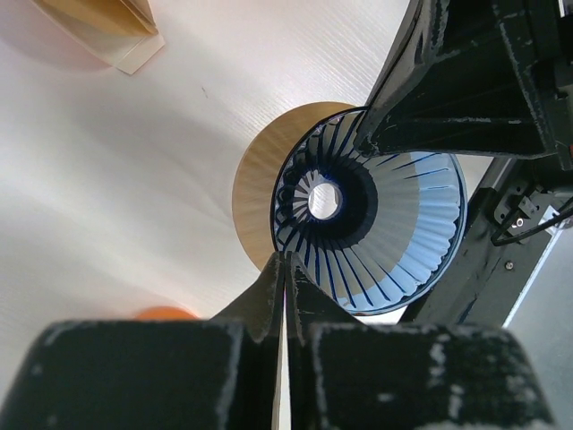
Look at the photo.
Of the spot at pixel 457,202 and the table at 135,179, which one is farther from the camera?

The table at 135,179

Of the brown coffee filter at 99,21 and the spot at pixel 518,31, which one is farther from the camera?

The brown coffee filter at 99,21

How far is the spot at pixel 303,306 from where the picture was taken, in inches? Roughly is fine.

3 inches

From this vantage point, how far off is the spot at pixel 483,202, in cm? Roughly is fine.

42 centimeters

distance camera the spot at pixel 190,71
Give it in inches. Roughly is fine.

13 inches

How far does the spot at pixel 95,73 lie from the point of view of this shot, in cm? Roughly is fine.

30 centimeters

